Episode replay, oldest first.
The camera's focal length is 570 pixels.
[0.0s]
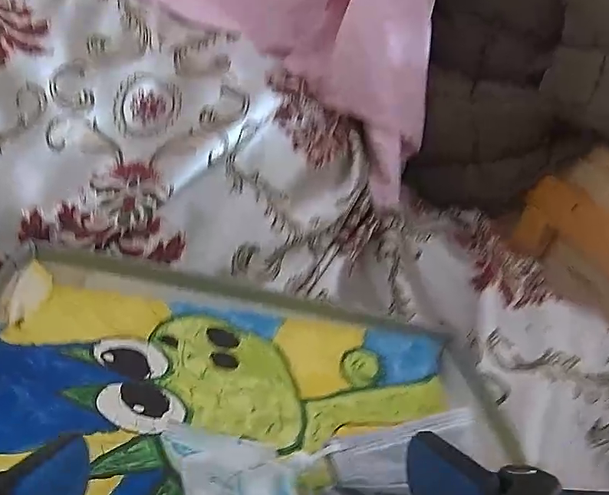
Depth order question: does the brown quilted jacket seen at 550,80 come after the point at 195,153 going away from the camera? Yep
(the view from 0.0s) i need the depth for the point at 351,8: Around 68.0 cm
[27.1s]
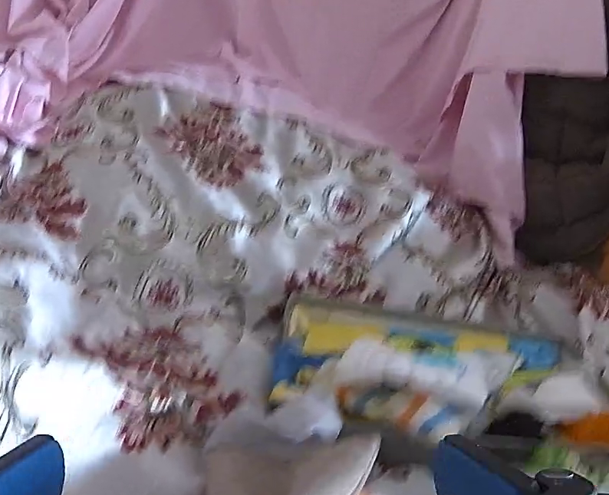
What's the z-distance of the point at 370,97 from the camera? Around 116.0 cm
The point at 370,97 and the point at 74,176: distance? Around 69.3 cm
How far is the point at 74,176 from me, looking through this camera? Around 65.1 cm
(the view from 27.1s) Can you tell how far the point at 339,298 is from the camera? Around 68.8 cm
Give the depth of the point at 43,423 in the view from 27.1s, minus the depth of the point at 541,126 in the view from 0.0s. -35.3 cm
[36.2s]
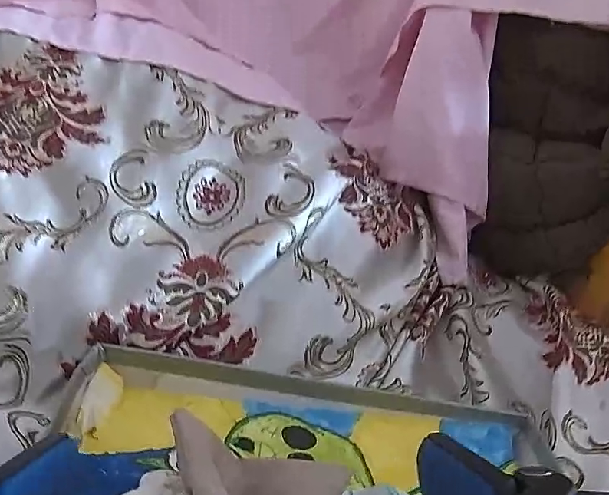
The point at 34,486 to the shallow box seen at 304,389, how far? Around 33.1 cm
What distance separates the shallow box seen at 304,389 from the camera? Around 42.9 cm
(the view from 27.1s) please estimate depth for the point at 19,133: Around 71.8 cm
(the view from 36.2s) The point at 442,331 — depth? Around 59.4 cm
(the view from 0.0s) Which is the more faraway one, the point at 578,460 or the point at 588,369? The point at 588,369
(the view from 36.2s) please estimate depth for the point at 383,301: Around 53.9 cm
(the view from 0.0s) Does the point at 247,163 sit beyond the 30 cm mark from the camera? Yep
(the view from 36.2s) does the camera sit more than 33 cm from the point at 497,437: Yep
